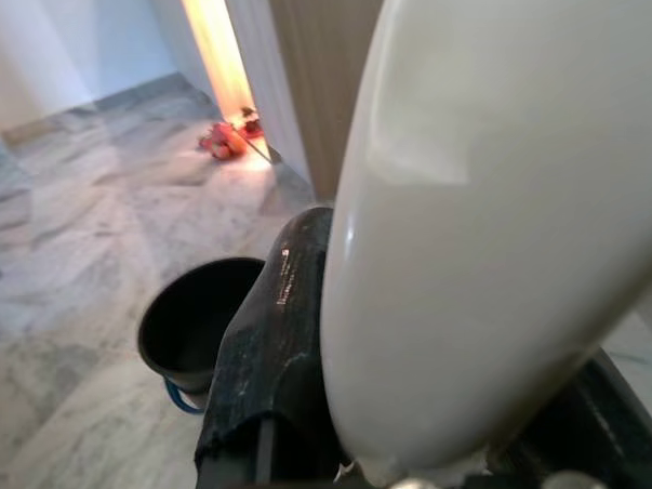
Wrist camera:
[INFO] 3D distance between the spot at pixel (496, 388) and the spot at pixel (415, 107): 4.8 cm.
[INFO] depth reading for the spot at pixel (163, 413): 94.5 cm.
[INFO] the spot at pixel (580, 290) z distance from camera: 6.3 cm.
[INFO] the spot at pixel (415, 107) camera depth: 6.3 cm.
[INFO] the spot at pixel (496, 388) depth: 7.3 cm.
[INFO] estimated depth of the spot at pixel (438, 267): 6.8 cm.
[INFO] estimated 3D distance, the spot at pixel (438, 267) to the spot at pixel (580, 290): 2.0 cm.
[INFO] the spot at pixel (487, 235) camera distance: 6.4 cm.
